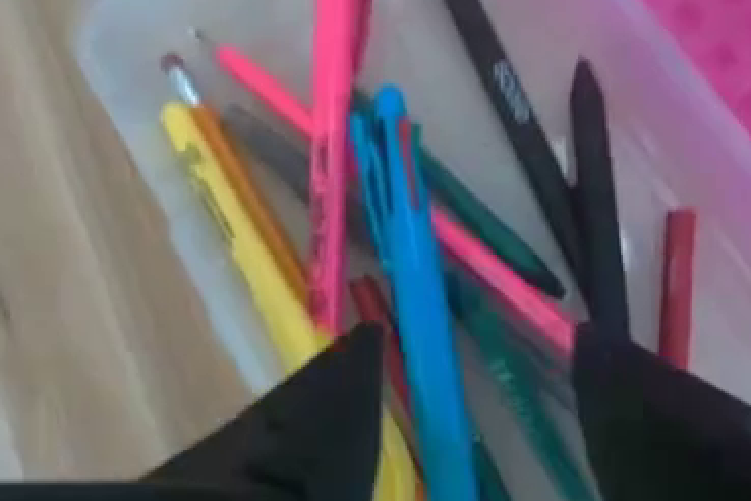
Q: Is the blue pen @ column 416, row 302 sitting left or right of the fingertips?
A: left
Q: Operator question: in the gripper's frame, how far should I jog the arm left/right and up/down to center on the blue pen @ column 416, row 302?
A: left: 11 mm, then down: 21 mm
